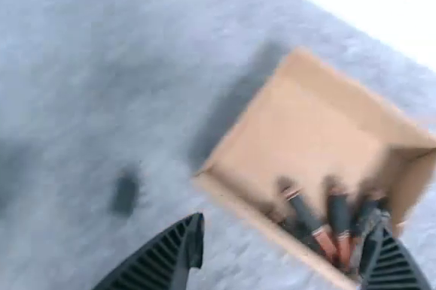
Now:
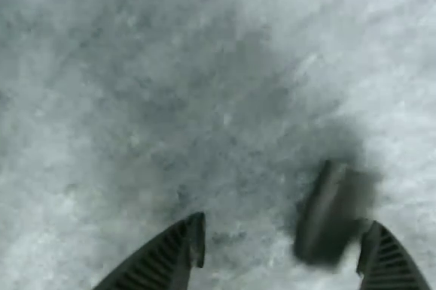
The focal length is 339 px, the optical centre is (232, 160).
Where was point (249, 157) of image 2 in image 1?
[98, 180]
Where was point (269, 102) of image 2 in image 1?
[106, 160]
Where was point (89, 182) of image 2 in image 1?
[30, 196]
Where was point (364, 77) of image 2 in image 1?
[140, 149]
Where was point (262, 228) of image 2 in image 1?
[104, 208]
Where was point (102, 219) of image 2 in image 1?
[34, 212]
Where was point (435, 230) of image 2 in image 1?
[172, 202]
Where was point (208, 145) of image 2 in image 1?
[82, 177]
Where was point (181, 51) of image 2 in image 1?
[72, 144]
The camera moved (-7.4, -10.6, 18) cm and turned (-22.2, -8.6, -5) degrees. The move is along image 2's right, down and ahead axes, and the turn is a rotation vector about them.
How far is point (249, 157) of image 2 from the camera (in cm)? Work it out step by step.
Match in image 1: (98, 180)
Lens distortion: small
With the camera's turn undone = (98, 180) rotated by (22.2, 8.6, 5) degrees = (153, 37)
Shift in y = 37 − 157 = -120 px
Pixels from centre = 37 − 160 = -123 px
Depth = (focal length × move down − pixels from centre × move ahead) ÷ shift = (339 × (-10.6) − (-123) × 18) ÷ (-120) = (-3593.4 − (-2214)) ÷ (-120) = -1379.4 ÷ (-120) = 11.5 cm
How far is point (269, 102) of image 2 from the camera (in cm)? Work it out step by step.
Match in image 1: (106, 160)
Lens distortion: small
With the camera's turn undone = (106, 160) rotated by (22.2, 8.6, 5) degrees = (160, 15)
Shift in x = 160 − 269 = -109 px
Pixels from centre = 160 − 232 = -72 px
Depth = (focal length × move right − pixels from centre × move ahead) ÷ shift = (339 × (-7.4) − (-72) × 18) ÷ (-109) = (-2508.6 − (-1296)) ÷ (-109) = -1212.6 ÷ (-109) = 11.1 cm
